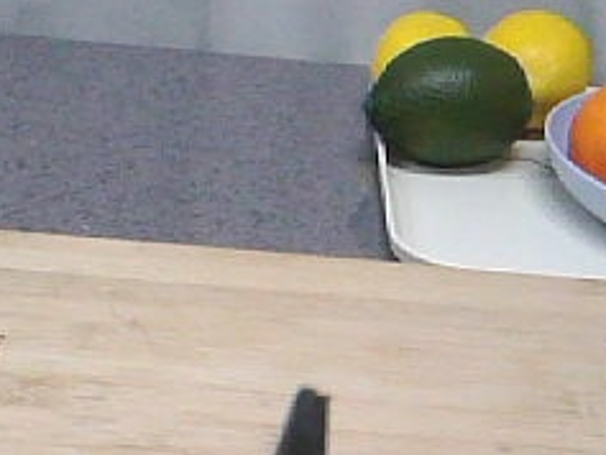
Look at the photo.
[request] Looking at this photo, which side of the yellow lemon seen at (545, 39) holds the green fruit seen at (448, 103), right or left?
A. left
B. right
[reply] A
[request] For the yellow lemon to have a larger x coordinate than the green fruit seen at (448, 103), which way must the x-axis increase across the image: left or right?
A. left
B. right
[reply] B
